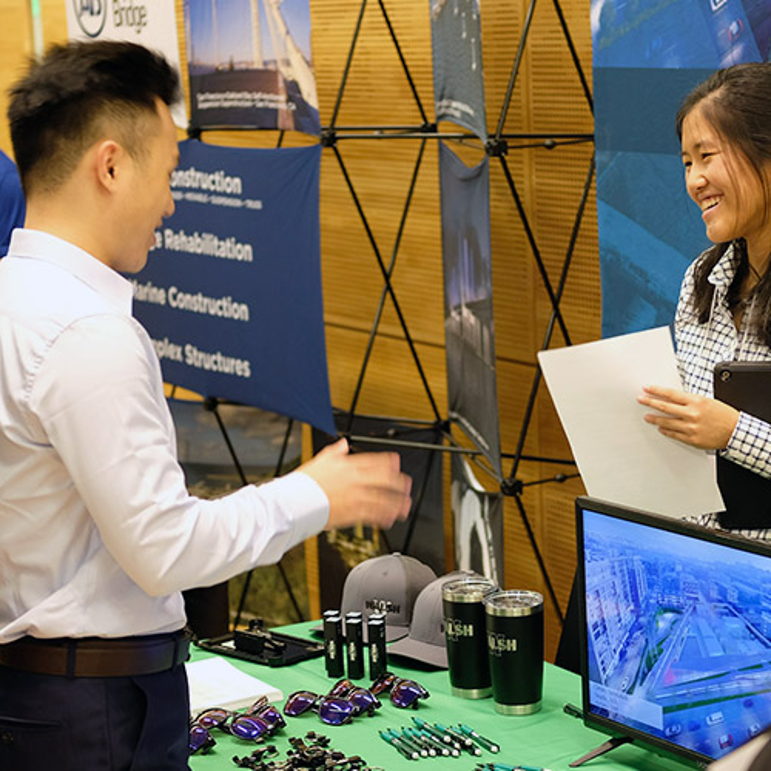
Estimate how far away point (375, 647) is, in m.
2.523
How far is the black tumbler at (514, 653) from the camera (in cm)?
229.7
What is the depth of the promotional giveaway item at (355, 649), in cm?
253.9
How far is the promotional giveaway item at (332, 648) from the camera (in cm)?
257.4
